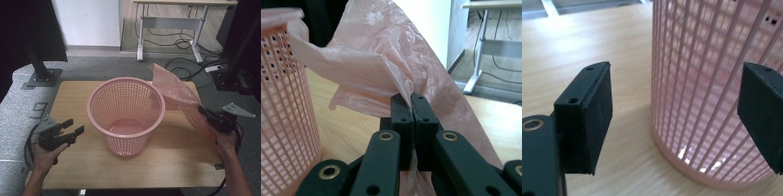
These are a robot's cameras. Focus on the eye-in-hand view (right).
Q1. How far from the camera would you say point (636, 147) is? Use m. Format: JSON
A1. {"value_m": 0.319}

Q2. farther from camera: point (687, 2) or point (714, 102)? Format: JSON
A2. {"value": "point (714, 102)"}

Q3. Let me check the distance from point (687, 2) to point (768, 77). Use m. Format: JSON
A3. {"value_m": 0.083}

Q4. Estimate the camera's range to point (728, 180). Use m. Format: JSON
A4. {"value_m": 0.272}

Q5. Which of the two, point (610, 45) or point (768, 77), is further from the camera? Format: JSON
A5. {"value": "point (610, 45)"}

